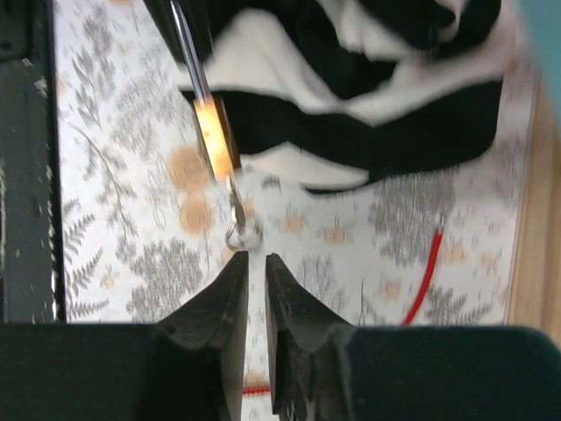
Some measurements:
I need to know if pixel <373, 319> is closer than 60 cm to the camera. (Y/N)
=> Y.
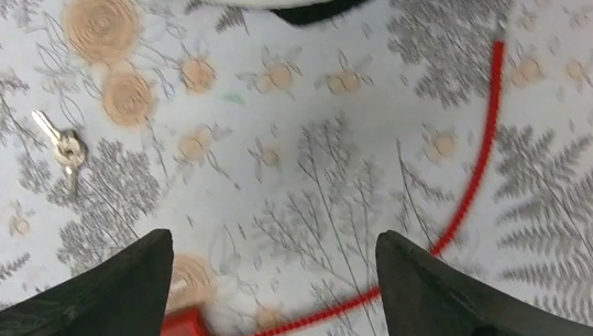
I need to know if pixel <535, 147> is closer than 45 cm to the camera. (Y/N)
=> Y.
